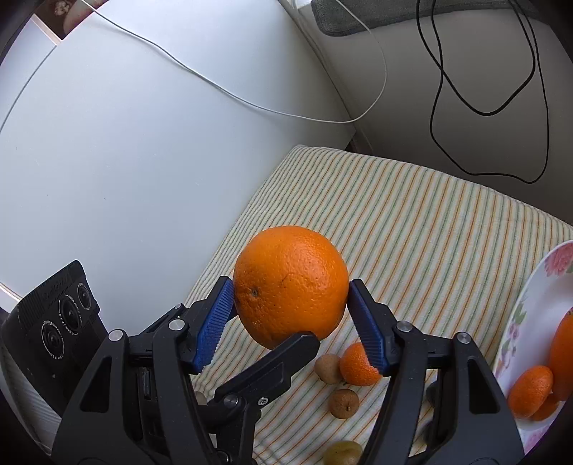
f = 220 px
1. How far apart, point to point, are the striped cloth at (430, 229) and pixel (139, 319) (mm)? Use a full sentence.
The striped cloth at (430, 229) and pixel (139, 319) are 395 millimetres apart.
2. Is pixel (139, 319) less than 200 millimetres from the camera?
No
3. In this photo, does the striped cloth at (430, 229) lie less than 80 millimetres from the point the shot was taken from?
No
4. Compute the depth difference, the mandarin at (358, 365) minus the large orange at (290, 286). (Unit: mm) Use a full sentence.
Relative to the camera, the mandarin at (358, 365) is deeper than the large orange at (290, 286) by 32 millimetres.
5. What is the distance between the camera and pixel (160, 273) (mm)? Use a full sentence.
Pixel (160, 273) sits 275 millimetres from the camera.
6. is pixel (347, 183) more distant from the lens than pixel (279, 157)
No
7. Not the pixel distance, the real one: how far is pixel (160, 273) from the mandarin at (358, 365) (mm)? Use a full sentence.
The direct distance between pixel (160, 273) and the mandarin at (358, 365) works out to 277 millimetres.
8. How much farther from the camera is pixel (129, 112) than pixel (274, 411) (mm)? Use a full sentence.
The depth gap between pixel (274, 411) and the farther pixel (129, 112) is 32 millimetres.
